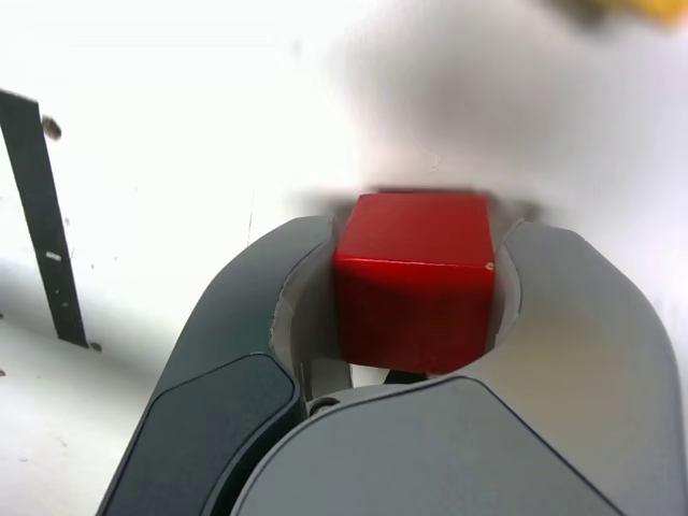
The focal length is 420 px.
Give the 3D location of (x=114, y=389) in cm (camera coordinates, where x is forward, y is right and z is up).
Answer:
(27.1, -14.7, -8.5)

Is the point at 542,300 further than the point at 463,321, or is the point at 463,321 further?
the point at 463,321

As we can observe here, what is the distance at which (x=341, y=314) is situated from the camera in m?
0.116

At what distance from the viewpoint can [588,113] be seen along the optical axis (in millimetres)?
126

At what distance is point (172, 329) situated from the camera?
22.4 cm

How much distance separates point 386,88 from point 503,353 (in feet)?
0.321

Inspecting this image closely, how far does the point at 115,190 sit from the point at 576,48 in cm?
17.8

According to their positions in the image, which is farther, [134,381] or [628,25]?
[134,381]

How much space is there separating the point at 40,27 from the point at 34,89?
2.5cm

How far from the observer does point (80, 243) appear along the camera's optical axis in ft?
0.663

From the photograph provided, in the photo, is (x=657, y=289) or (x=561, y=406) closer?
(x=561, y=406)

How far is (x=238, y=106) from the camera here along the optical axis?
148mm

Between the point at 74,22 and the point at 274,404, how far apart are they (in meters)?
0.153

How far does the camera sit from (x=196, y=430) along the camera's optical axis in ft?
0.209

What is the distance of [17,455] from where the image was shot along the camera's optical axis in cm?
36.5

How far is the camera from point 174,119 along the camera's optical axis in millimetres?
156

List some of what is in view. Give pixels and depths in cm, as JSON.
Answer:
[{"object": "black strip", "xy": [43, 214], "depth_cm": 19.6}, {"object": "red cube", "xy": [415, 278], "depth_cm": 10.4}]

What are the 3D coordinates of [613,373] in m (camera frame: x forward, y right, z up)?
(0.061, 0.040, -0.017)
